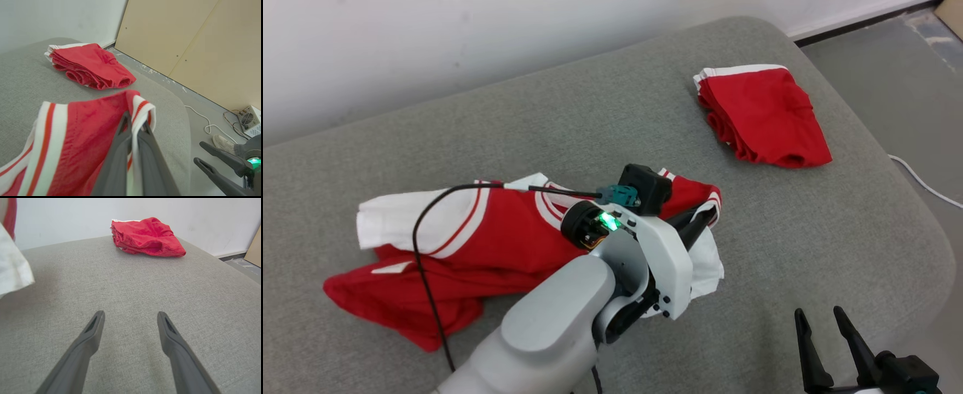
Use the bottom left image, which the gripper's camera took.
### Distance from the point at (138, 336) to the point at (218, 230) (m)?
0.932 meters

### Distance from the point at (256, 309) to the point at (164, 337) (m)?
0.198 meters

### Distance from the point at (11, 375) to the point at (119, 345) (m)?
0.114 meters

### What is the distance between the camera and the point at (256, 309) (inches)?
7.5 inches

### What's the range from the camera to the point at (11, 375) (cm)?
13.1 centimeters

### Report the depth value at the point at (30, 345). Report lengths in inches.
6.0 inches

